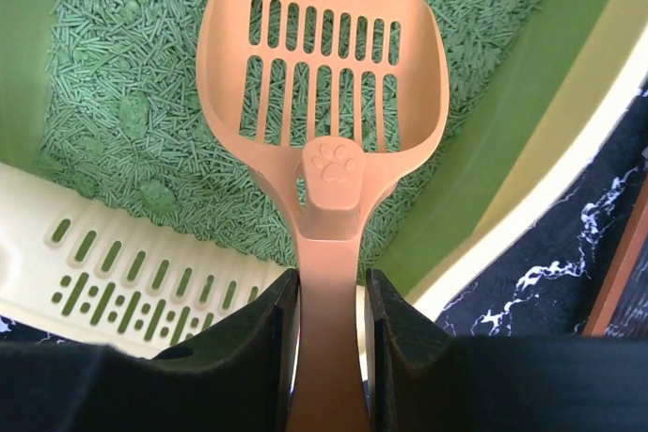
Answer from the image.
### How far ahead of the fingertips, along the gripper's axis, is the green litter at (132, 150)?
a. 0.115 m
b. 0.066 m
a

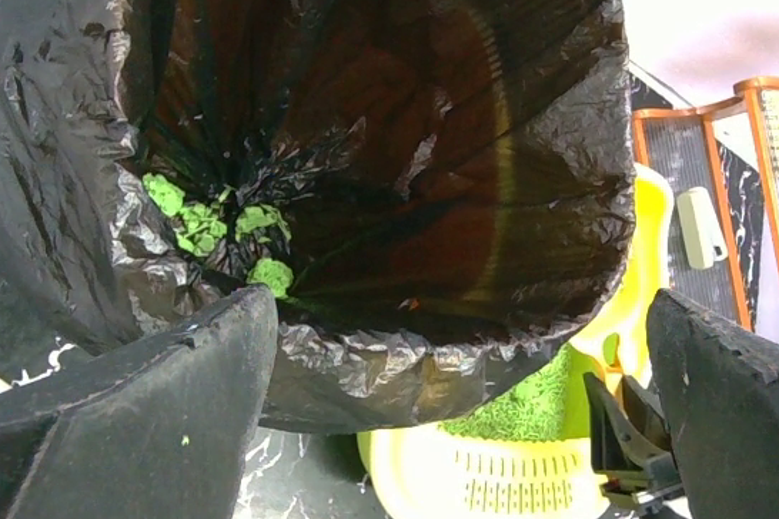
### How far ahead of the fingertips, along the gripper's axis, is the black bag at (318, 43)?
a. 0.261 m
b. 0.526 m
a

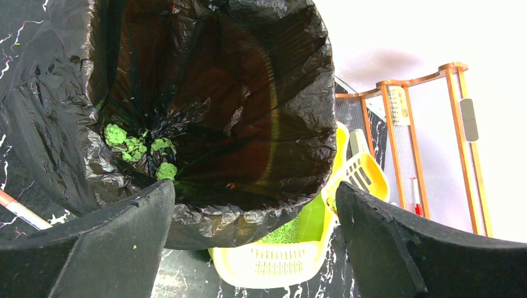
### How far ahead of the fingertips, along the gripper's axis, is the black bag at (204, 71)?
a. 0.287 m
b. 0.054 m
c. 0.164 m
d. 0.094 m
a

